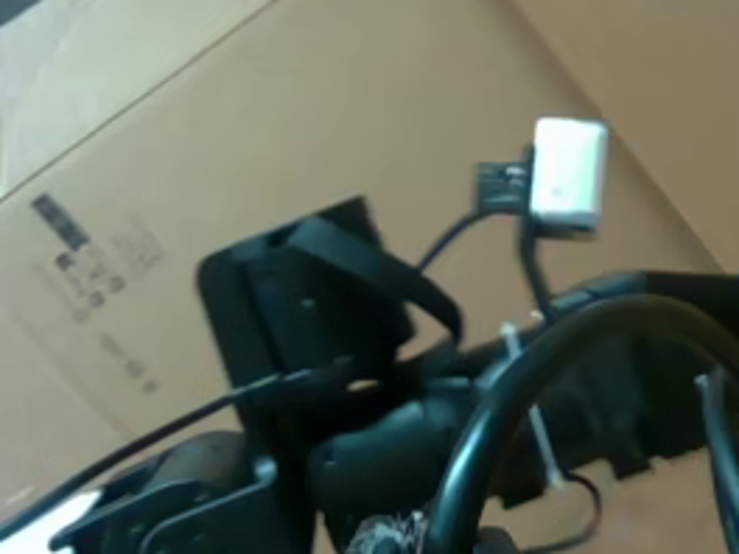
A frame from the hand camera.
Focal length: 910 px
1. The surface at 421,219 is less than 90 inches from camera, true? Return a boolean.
True
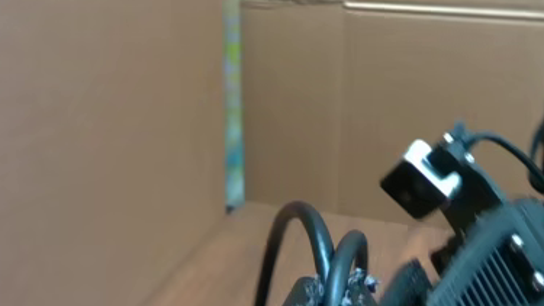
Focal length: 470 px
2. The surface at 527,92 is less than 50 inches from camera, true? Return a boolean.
True
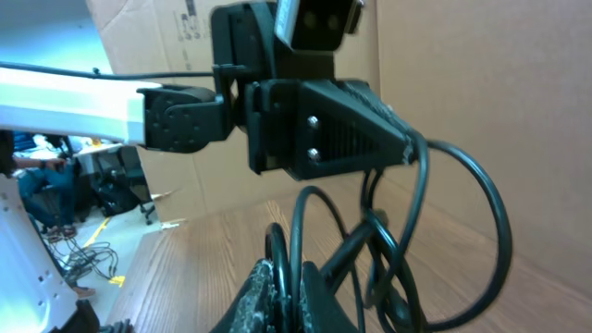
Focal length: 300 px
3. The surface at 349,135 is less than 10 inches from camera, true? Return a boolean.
True
